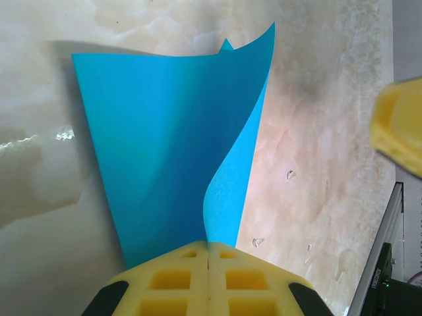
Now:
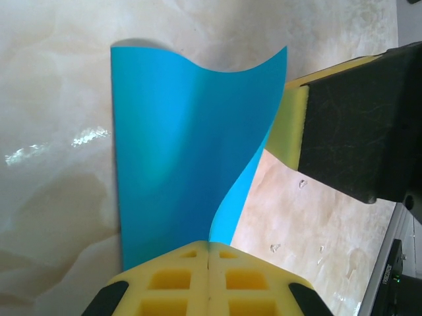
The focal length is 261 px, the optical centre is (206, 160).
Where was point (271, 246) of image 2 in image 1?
[254, 240]
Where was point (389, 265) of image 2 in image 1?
[378, 269]
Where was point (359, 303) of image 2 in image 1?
[347, 307]
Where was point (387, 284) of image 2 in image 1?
[376, 288]
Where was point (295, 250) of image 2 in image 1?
[281, 246]
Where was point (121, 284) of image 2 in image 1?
on the gripper
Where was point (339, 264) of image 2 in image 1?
[327, 265]
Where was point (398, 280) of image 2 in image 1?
[387, 285]
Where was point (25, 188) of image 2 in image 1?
out of view
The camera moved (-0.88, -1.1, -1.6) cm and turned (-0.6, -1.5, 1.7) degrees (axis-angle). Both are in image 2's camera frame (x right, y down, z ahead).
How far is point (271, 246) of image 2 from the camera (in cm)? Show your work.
Match in image 1: (254, 240)
Lens distortion: small
With the camera's turn undone = (254, 240) rotated by (0.6, 1.5, -1.7) degrees = (263, 236)
Shift in y = 236 - 246 = -10 px
Pixels from centre = 236 - 160 = 76 px
Depth = (focal length · move down - pixels from centre · move ahead) / shift = (261 · (-1.1) - 76 · (-1.6)) / (-10) = (-287.1 - (-121.6)) / (-10) = -165.5 / (-10) = 16.6 cm
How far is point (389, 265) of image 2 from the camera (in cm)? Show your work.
Match in image 1: (378, 269)
Lens distortion: small
With the camera's turn undone = (378, 269) rotated by (0.6, 1.5, -1.7) degrees = (390, 262)
Shift in y = 262 - 265 = -3 px, too small to triangulate
Depth by eye ≈ 40.2 cm
